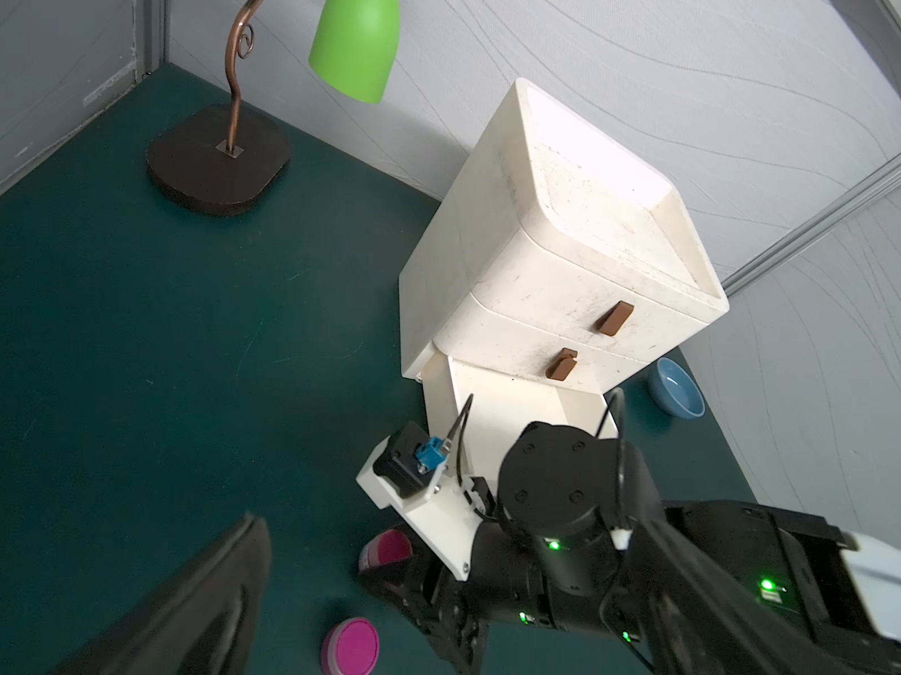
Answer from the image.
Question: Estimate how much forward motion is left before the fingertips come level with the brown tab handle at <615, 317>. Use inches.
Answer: 9.8 in

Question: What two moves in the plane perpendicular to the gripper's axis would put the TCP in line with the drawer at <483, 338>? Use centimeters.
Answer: right by 3.2 cm, then down by 8.9 cm

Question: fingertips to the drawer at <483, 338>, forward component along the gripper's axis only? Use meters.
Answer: 0.267 m

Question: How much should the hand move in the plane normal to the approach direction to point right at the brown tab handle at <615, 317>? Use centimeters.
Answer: right by 15.0 cm, then down by 5.9 cm

